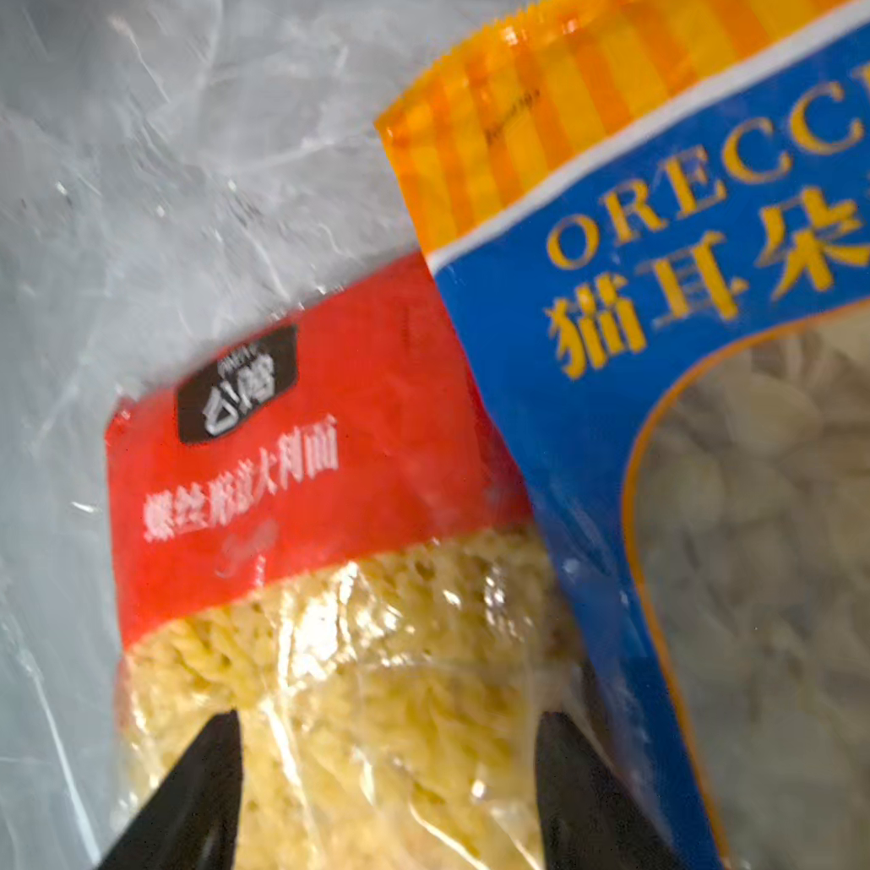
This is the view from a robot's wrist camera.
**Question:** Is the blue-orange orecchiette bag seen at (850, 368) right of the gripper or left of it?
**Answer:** right

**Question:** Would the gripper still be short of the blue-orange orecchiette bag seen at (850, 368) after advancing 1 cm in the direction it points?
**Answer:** Yes

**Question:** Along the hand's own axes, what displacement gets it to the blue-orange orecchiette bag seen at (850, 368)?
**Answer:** Right: 7.8 cm / up: 5.2 cm / forward: 2.4 cm

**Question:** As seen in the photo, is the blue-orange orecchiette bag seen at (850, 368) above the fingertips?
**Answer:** Yes

